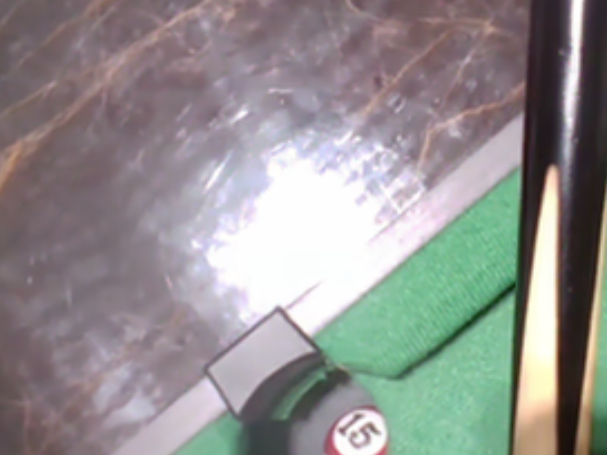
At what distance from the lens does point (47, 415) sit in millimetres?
308

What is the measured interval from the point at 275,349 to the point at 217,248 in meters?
0.09

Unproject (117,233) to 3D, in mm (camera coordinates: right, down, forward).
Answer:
(-56, 2, 312)

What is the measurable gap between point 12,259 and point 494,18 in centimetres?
16.3

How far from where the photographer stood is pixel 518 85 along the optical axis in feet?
0.99

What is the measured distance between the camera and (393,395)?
0.795ft

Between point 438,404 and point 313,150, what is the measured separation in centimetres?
9.9

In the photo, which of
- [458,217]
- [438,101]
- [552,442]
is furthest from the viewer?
[438,101]

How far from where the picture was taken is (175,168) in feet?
1.02

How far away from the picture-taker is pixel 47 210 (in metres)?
0.32

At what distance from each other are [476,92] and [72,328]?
5.56 inches

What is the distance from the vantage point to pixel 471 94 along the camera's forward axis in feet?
0.99

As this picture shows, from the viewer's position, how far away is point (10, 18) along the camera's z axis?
0.32 meters

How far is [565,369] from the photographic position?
0.517 ft

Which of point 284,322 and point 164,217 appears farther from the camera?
point 164,217

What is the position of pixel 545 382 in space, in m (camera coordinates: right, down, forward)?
(0.039, 0.025, 0.159)

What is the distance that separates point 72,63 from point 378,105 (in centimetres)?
9.4

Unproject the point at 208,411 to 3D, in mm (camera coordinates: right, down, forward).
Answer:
(-22, 42, 229)

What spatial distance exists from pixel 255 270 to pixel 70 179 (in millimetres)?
63

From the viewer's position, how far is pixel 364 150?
1.002 feet

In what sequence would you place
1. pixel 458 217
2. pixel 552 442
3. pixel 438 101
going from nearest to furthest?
pixel 552 442 < pixel 458 217 < pixel 438 101

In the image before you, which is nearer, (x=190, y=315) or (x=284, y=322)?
(x=284, y=322)

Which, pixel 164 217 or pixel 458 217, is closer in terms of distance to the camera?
pixel 458 217
